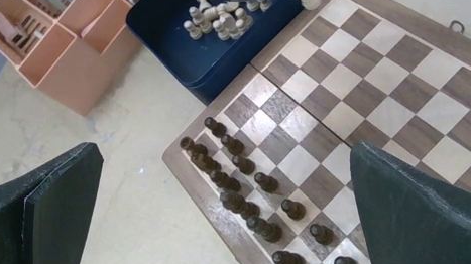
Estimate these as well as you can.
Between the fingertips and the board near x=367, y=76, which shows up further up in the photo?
the board near x=367, y=76
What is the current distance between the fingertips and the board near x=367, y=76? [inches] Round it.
12 inches
